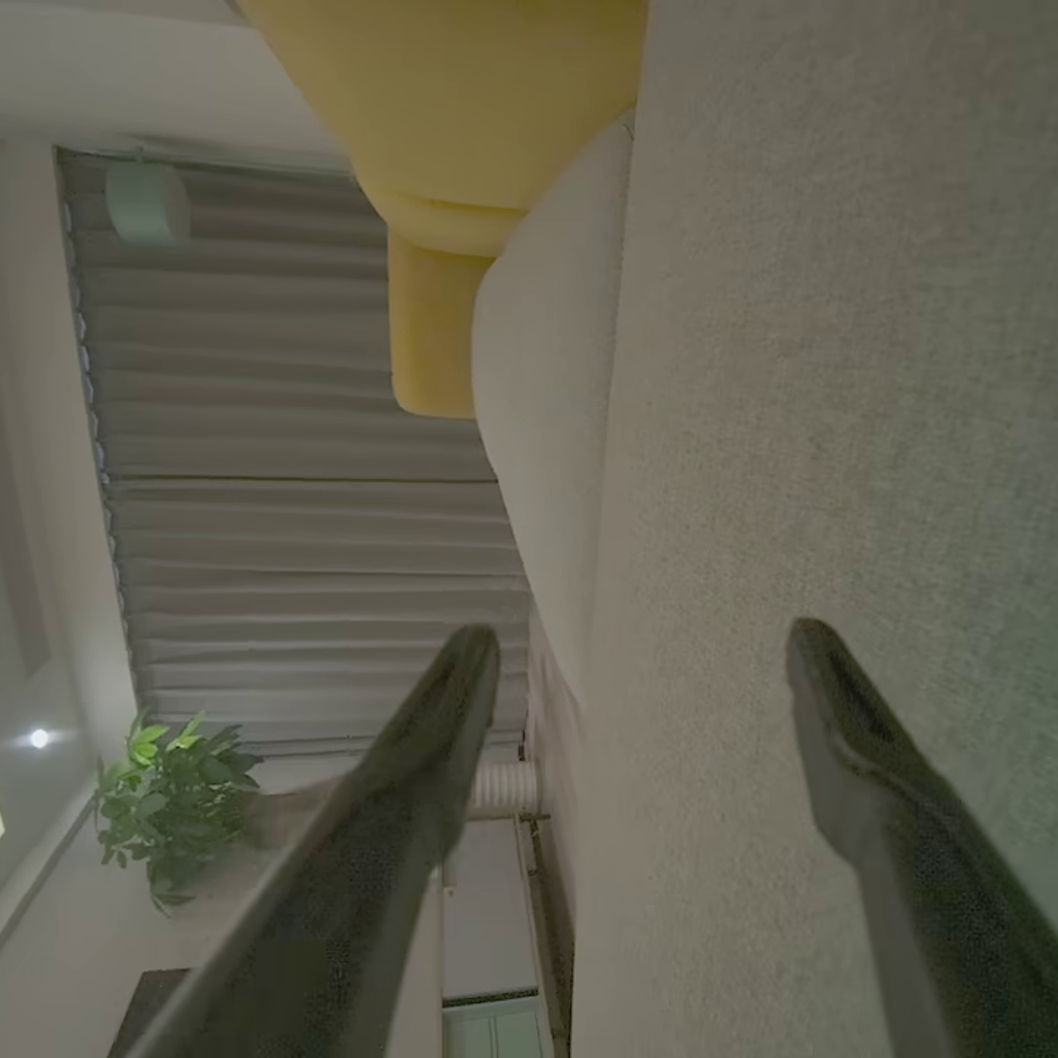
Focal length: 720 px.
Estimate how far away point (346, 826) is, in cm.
7.1
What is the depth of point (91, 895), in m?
2.964
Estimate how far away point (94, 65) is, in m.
1.746
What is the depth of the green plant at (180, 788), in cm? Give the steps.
Actual span ≈ 73.5 cm
Opposite edges: (118, 862), (234, 726)
Span in the image = √((234 - 118)² + (862 - 726)²) = 179 px
Distance = focal length · actual span / span in the image = 720 · 73.5 / 179 = 295.6 cm
